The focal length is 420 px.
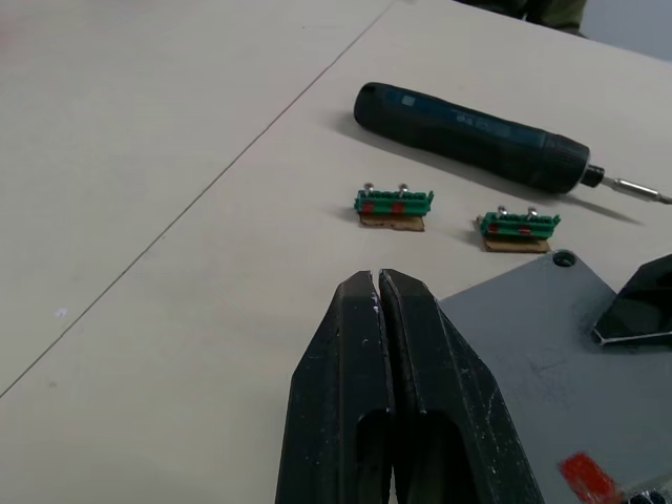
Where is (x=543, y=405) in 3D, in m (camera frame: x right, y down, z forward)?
(0.055, 0.041, 0.109)

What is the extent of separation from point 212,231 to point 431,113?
16.9 centimetres

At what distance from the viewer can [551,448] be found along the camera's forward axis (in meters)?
0.106

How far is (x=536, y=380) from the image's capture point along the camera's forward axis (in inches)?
4.43

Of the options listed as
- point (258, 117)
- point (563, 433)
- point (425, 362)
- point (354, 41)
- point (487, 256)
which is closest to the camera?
point (425, 362)

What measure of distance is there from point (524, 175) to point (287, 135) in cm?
17.2

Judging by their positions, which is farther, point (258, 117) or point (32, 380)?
point (258, 117)

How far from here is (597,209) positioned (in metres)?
0.294

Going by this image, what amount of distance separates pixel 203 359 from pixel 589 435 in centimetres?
14.8

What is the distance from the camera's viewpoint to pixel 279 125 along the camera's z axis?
32.1 centimetres

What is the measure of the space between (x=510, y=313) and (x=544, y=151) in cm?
18.7

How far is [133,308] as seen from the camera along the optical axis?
19.9 cm

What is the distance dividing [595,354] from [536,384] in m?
0.029

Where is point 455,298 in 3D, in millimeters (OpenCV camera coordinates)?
(39, 16, 137)

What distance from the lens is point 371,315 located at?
72 mm

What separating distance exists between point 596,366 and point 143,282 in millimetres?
197

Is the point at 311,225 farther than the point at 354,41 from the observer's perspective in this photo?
No

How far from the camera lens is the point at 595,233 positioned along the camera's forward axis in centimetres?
27.7

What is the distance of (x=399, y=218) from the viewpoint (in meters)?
0.259

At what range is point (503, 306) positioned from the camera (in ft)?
0.424

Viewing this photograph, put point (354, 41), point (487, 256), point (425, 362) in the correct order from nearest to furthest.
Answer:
point (425, 362)
point (487, 256)
point (354, 41)

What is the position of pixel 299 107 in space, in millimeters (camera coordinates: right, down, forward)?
(-30, -118, 342)

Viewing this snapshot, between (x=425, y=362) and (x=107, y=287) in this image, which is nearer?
(x=425, y=362)
